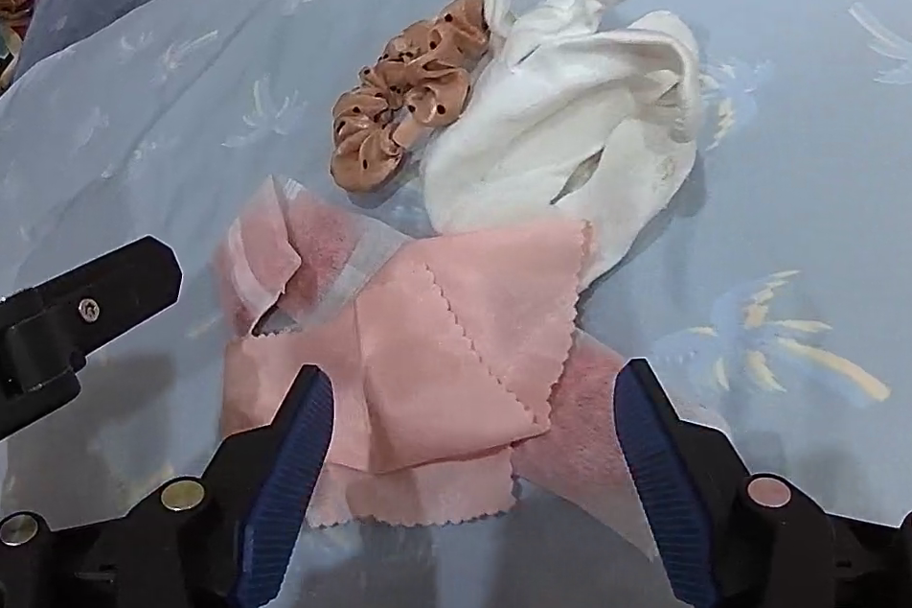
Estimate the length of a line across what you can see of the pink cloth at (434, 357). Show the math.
Physical span ≈ 7.2 cm
Endpoints: (423, 522), (443, 237)
Apparent span = sqrt((443 - 423)^2 + (522 - 237)^2) = 286 px
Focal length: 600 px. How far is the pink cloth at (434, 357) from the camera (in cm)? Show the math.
Distance = focal length * physical span / apparent span = 600 * 7.2 / 286 = 15.1 cm
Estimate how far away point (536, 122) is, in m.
0.147
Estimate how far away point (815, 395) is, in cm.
11.8
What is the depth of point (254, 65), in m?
0.264
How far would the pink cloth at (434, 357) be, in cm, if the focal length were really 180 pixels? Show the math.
Distance = focal length * physical span / apparent span = 180 * 7.2 / 286 = 4.5 cm
